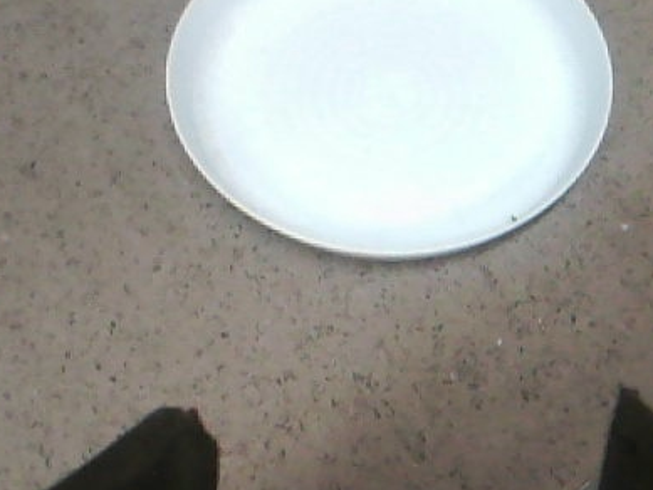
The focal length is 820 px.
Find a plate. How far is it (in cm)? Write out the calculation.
Location: (391, 83)
Opposite edges: (167, 87), (611, 87)
Size in pixels = 611 - 167 = 444 px
True size ≈ 18.2 cm
Depth = focal length · true size / size in pixels = 820 · 18.2 / 444 = 33.6 cm
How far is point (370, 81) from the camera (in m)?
0.36
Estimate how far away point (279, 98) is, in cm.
35.5
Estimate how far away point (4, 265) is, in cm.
31.7
